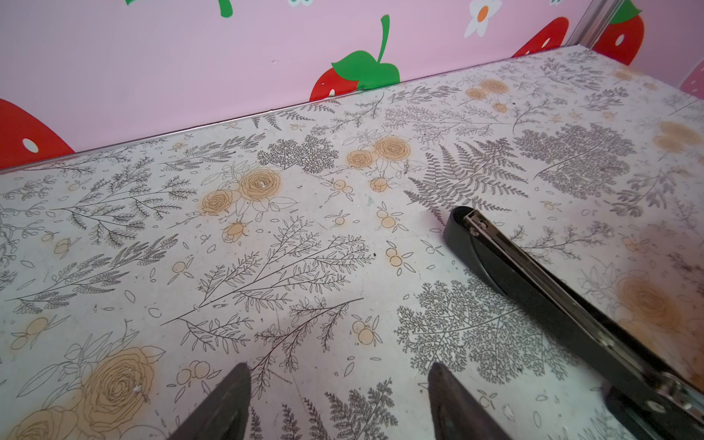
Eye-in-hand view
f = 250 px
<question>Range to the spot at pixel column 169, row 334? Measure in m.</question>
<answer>About 0.160 m.</answer>
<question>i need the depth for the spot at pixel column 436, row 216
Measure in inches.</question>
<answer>About 9.1 in.</answer>
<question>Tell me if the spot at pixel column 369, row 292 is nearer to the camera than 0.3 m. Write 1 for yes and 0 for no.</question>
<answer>1</answer>
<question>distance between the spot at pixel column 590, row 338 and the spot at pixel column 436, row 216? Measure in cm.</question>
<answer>About 12.3 cm.</answer>
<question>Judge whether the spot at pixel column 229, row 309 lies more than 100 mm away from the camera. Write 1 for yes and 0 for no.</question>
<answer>1</answer>
